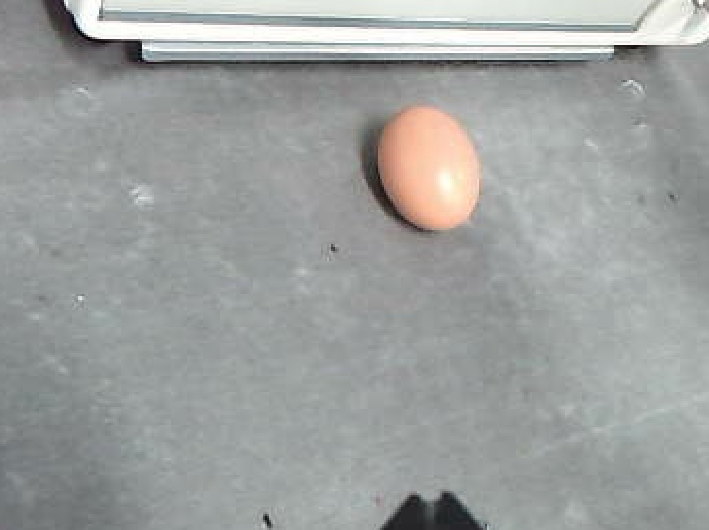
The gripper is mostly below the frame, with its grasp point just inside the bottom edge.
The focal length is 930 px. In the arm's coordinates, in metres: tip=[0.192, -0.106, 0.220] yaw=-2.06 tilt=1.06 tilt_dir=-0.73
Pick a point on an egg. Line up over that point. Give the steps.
Egg: at (428, 165)
Where the gripper would land: below the picture
Offset right in the picture ≈ 0.065 m
Offset up in the picture ≈ 0.236 m
Picture right, in the arm's axes = (cos(yaw), sin(yaw)) = (cos(-2.06), sin(-2.06)) = (-0.470, -0.883)
Picture up, in the arm's axes = (-sin(yaw), cos(yaw)) = (0.883, -0.470)
Move = offset right · picture right + offset up · picture up = 0.065 · (-0.470, -0.883) + 0.236 · (0.883, -0.470) = (0.178, -0.168) m
Target = tip + move = (0.192, -0.106) + (0.178, -0.168) = (0.370, -0.274) m
Length of the move = √(0.178² + (-0.168)²) = 0.245 m
Already lined up (within 0.02 m)? 0.245 ≥ 0.02, so no
